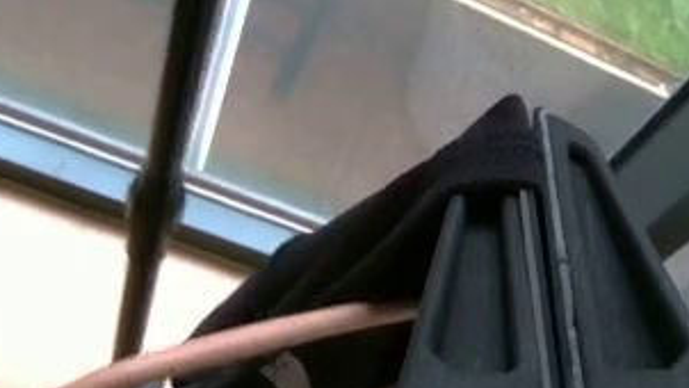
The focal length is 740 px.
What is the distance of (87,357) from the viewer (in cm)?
124.9

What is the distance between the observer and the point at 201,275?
1393mm

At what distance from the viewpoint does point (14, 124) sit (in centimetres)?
141.3

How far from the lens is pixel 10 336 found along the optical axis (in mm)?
1238

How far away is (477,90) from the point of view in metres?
1.12

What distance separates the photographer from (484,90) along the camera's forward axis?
3.659 feet
